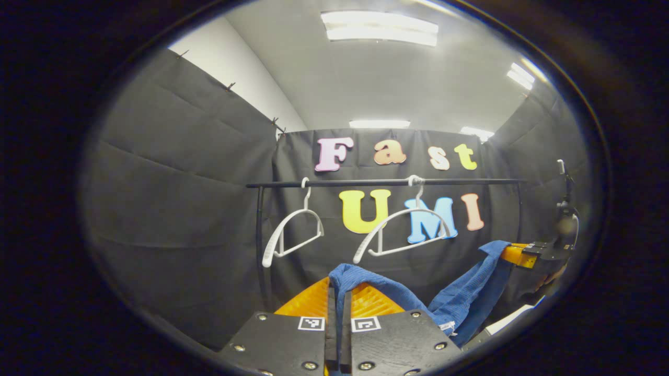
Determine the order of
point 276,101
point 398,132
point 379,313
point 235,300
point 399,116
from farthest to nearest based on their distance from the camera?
1. point 399,116
2. point 276,101
3. point 398,132
4. point 235,300
5. point 379,313

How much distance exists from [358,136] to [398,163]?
413 mm

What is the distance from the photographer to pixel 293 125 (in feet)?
8.120

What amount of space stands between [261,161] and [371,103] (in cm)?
215.0

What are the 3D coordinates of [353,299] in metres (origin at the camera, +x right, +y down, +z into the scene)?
(0.013, 0.084, 0.089)

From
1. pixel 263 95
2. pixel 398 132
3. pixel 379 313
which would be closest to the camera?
pixel 379 313

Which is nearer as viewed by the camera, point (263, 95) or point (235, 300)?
point (235, 300)

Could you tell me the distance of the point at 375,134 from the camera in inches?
49.86

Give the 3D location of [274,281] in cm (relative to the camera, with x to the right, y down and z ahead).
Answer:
(-36.8, 64.1, 84.3)

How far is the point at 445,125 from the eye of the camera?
2.394 m

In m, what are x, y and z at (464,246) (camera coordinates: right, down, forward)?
(0.845, 0.414, 0.778)

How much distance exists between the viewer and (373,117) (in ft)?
9.014

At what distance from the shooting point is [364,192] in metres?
1.047

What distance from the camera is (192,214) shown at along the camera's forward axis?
1.991 feet

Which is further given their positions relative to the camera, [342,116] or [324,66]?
[342,116]

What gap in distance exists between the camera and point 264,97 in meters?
1.633

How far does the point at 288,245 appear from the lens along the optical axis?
2.981 feet

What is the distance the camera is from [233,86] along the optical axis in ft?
2.837

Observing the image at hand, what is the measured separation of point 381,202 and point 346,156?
18.58 inches

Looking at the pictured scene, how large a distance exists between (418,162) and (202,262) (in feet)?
4.951

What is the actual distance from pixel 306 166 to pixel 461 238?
4.124ft

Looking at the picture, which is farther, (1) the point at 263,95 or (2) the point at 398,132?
(1) the point at 263,95

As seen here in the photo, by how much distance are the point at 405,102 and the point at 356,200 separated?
224.3 centimetres
